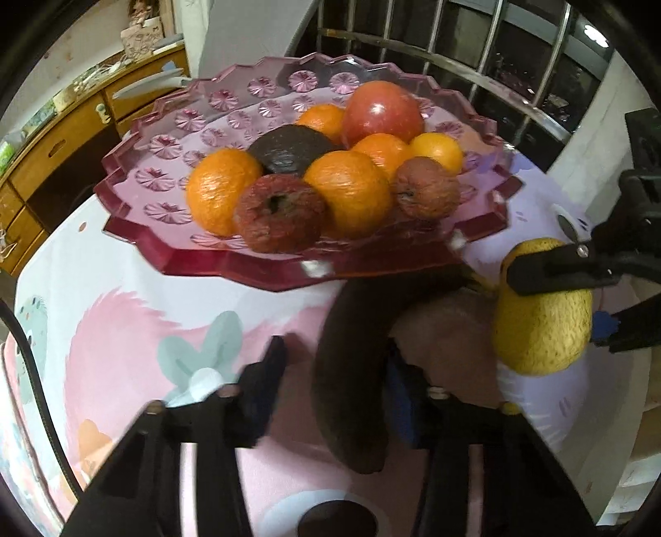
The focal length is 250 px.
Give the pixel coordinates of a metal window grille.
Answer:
(490,36)

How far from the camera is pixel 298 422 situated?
10.8 centimetres

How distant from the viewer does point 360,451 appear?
0.088 m

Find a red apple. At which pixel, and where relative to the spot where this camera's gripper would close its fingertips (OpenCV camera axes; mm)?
(382, 112), offset (32, -136, -4)

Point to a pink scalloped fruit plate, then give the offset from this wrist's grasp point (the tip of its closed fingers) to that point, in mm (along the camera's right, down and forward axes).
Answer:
(174, 248), offset (-51, -45, -58)

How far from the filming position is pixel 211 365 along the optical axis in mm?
118

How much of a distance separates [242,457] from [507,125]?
1.878ft

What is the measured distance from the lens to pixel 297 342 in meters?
0.127

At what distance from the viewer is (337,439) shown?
0.089m

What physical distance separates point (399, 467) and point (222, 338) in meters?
0.113

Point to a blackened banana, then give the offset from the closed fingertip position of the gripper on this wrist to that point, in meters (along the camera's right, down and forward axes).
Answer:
(351,372), offset (0.009, 0.002, -0.033)

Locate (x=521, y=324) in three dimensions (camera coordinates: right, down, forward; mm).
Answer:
(82, 19, 86)

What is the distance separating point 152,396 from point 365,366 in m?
0.117

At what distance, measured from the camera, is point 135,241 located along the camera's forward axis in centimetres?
7.2

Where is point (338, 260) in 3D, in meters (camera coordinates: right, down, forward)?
(0.003, -0.006, 0.075)

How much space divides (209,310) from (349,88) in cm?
23.6

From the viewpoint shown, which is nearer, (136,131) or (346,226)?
(346,226)

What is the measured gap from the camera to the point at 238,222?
79 millimetres

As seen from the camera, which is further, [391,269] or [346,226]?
[346,226]

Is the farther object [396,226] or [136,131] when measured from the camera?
[136,131]

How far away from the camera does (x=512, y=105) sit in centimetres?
28.3
